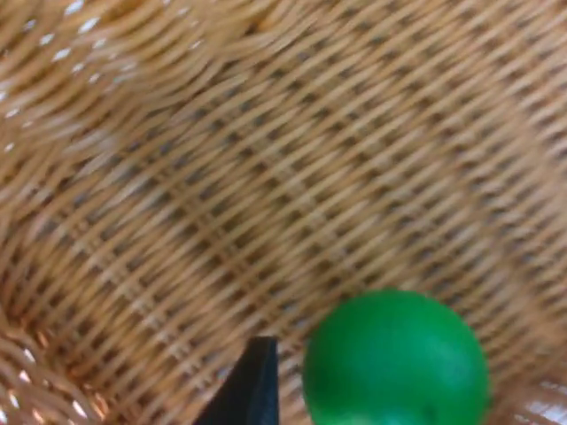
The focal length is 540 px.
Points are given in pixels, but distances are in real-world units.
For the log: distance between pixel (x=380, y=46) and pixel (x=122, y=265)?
approx. 9.1 centimeters
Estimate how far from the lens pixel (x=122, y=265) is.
approx. 14.4 centimeters
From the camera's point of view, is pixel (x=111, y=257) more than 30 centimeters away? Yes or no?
no
